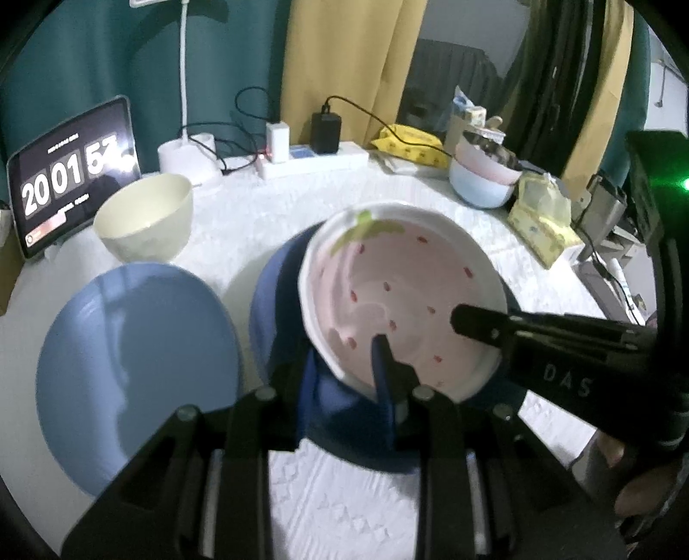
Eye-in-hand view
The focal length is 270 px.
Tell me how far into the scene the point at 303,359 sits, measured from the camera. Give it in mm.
99mm
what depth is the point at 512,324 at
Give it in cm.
10.1cm
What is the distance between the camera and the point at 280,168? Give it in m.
0.369m
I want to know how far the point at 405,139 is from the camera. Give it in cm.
41.0cm
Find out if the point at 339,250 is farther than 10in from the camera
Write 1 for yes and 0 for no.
0
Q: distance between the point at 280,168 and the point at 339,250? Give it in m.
0.276m
